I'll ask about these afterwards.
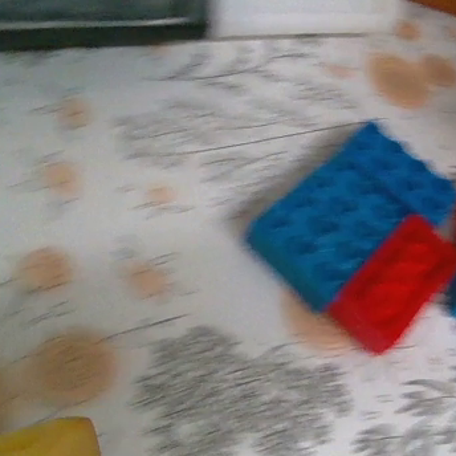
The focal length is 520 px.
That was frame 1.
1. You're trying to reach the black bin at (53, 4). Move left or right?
Left
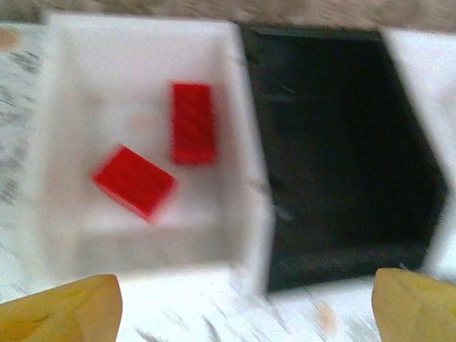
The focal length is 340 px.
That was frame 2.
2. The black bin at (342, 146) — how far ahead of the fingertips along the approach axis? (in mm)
208mm
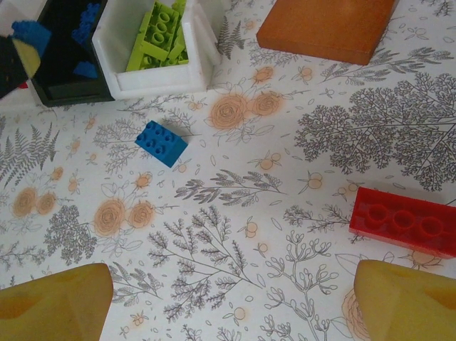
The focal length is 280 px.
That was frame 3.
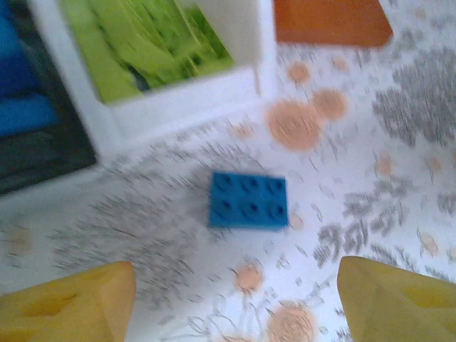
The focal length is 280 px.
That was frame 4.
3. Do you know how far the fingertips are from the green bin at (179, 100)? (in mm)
109mm
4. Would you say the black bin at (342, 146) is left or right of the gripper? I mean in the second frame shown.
Right
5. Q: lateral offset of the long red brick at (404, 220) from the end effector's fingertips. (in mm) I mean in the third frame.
118mm right
